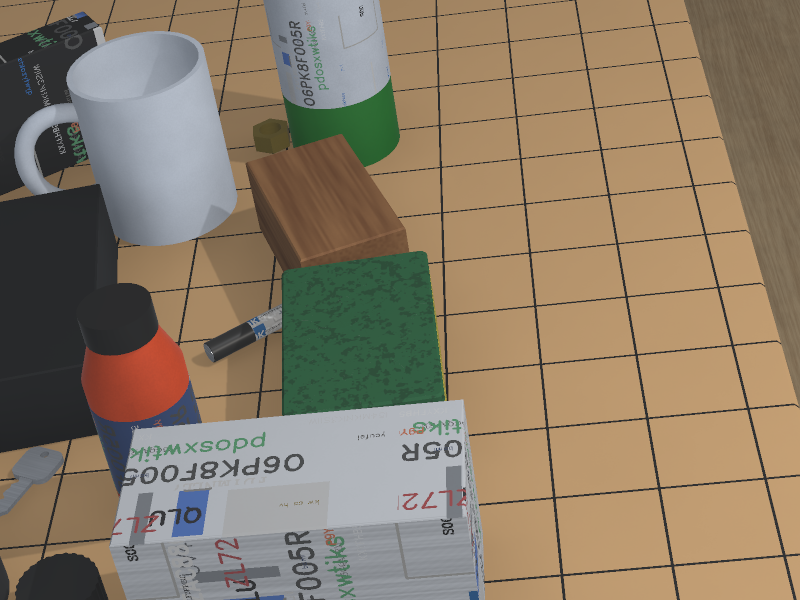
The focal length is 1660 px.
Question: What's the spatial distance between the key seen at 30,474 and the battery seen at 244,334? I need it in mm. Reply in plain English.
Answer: Measured point to point, the key seen at 30,474 and the battery seen at 244,334 are 120 millimeters apart.

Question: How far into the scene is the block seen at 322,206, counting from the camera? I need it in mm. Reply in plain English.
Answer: From where the picture was taken, the block seen at 322,206 is about 801 millimeters away.

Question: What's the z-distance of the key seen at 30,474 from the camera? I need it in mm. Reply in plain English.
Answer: The z-distance from the camera to the key seen at 30,474 is 734 millimeters.

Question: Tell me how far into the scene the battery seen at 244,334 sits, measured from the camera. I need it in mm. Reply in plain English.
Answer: From the viewpoint of this photo, the battery seen at 244,334 is 784 millimeters away.

